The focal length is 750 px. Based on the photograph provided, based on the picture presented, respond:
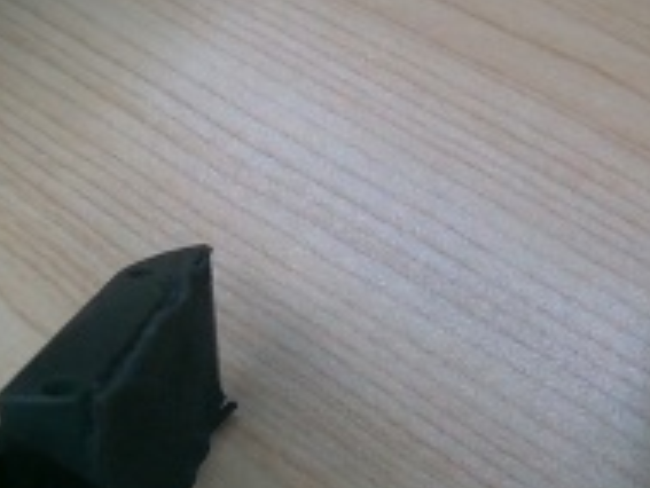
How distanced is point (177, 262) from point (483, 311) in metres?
0.046

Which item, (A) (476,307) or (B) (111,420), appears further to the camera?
(A) (476,307)

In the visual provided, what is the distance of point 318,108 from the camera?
0.427 feet

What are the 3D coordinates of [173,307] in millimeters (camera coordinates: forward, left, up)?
(78, 15, -6)

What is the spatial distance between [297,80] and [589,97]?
2.03 inches

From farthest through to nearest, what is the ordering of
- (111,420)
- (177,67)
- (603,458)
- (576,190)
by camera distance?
(177,67), (576,190), (603,458), (111,420)

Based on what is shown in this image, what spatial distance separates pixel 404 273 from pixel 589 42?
0.058 meters

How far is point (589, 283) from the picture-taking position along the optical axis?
109 mm

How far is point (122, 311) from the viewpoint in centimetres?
7.7

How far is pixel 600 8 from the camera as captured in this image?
13.6 centimetres

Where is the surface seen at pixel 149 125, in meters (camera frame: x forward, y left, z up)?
(0.131, 0.029, 0.020)

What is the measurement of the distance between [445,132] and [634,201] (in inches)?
1.30

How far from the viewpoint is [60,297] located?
0.116m

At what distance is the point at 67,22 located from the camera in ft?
0.478

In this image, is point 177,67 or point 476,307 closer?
point 476,307

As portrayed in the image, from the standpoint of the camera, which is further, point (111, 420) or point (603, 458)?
point (603, 458)

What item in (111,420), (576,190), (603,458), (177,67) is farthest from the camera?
(177,67)

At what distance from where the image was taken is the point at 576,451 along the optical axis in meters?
0.097

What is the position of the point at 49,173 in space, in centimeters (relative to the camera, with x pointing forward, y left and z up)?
(12.8, 4.5, 1.2)

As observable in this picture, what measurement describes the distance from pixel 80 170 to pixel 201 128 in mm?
21

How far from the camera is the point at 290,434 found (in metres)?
0.103

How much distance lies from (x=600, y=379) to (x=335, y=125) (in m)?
0.060

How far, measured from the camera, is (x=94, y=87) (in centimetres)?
13.7
